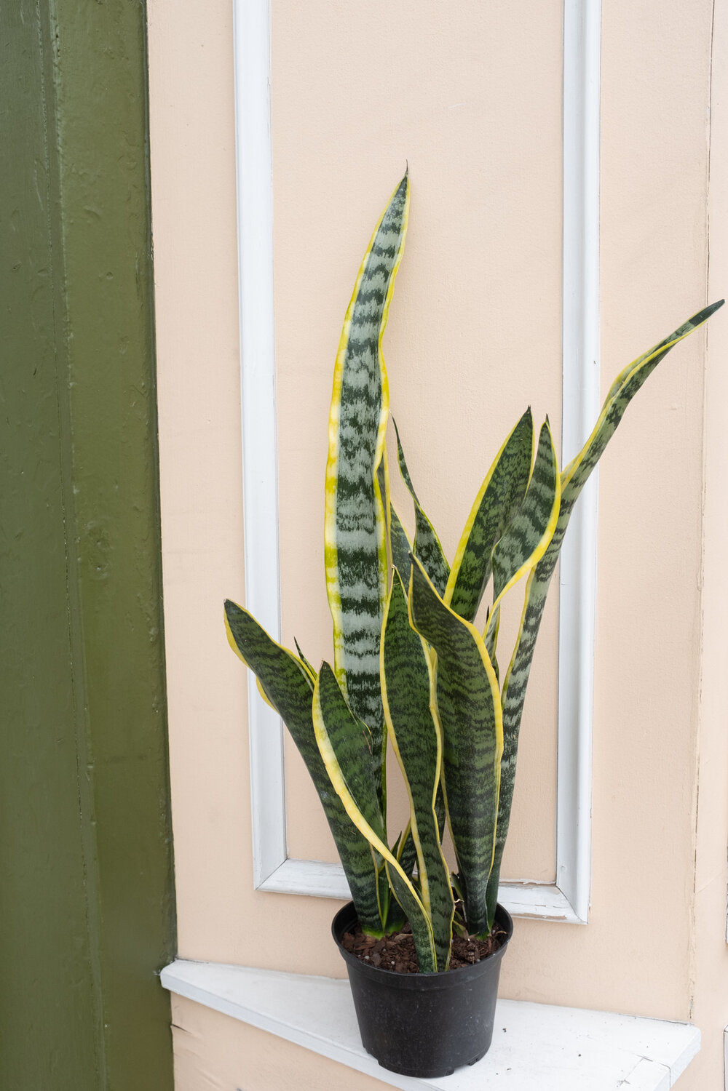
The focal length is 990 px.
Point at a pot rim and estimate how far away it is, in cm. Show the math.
Pixel: (418, 977)
Edges: (340, 951), (499, 960)
Size in the image = √((499 − 340)² + (960 − 951)²) = 159 px
Actual size ≈ 15.0 cm
Distance from the camera = focal length × actual size ÷ size in the image = 990 × 15.0 ÷ 159 = 93.4 cm
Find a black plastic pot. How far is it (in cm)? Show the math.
Pixel: (424, 1008)
Edges: (351, 990), (491, 1021)
Size in the image = √((491 − 351)² + (1021 − 990)²) = 143 px
Actual size ≈ 13.8 cm
Distance from the camera = focal length × actual size ÷ size in the image = 990 × 13.8 ÷ 143 = 95.5 cm
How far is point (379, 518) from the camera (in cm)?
99.8
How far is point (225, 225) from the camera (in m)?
1.175
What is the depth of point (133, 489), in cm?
118.5
